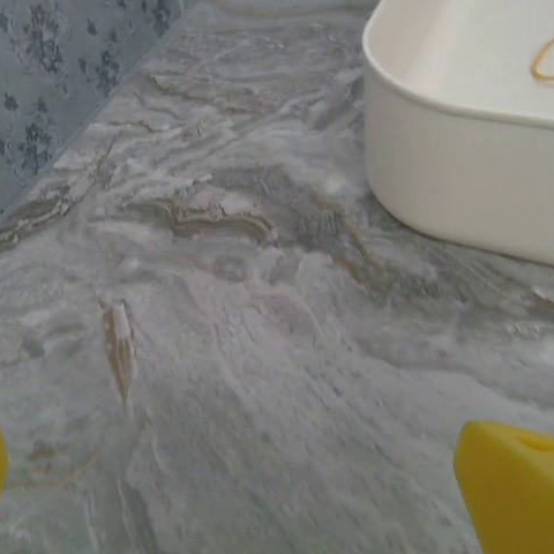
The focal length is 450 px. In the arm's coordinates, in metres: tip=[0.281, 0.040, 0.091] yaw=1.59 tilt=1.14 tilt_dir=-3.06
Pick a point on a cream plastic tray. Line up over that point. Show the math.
Cream plastic tray: at (476, 143)
Where the gripper would land: (259, 525)
Error right in the picture ≈ 0.083 m
Error up in the picture ≈ 0.099 m
Picture right, in the arm's axes = (cos(yaw), sin(yaw)) = (cos(1.59), sin(1.59)) = (-0.019, 1.000)
Picture up, in the arm's axes = (-sin(yaw), cos(yaw)) = (-1.000, -0.019)
Move = error right · picture right + error up · picture up = 0.083 · (-0.019, 1.000) + 0.099 · (-1.000, -0.019) = (-0.101, 0.081) m
Target = tip + move = (0.281, 0.040) + (-0.101, 0.081) = (0.180, 0.121) m
Distance to move = √((-0.101)² + 0.081²) = 0.129 m
Already lined up (within 0.02 m)? 0.129 ≥ 0.02, so no
